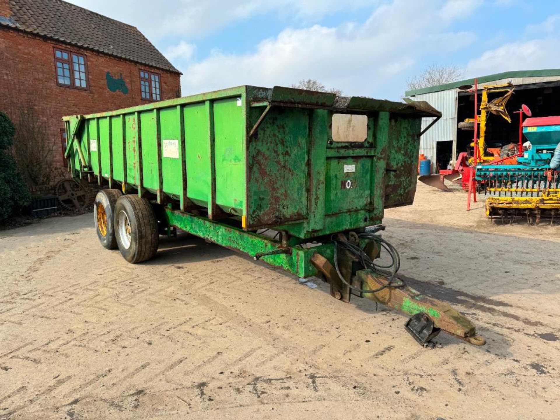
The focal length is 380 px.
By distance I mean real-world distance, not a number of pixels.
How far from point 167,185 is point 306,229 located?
2.09m

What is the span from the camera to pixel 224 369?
117 inches

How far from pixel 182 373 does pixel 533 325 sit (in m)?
3.25

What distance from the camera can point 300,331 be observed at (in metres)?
3.57

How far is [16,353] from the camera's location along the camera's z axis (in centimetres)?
324

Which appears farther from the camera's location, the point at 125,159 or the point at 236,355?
the point at 125,159

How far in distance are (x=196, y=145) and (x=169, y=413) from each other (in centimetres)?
246

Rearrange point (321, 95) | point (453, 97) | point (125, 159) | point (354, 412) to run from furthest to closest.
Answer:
point (453, 97), point (125, 159), point (321, 95), point (354, 412)

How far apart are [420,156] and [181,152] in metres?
19.0

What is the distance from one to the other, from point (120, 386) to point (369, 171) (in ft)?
9.51

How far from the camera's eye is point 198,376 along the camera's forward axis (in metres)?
2.88

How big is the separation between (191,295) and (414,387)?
2.69 meters

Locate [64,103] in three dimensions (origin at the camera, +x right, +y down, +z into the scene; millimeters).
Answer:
(-7640, -3776, 13359)

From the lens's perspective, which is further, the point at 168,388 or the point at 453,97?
the point at 453,97

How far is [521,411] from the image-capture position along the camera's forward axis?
96.3 inches

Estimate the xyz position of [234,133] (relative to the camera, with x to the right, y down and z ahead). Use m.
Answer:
(-0.40, -0.66, 3.24)

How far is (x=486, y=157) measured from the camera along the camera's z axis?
13.6 metres

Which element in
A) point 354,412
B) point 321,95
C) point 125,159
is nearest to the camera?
point 354,412

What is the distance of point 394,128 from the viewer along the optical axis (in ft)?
13.4

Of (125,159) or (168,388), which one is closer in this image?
(168,388)

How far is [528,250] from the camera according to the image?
6.09 m

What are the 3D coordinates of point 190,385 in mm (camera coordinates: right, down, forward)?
(-663, 1298, 2779)

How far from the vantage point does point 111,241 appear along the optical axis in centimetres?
632
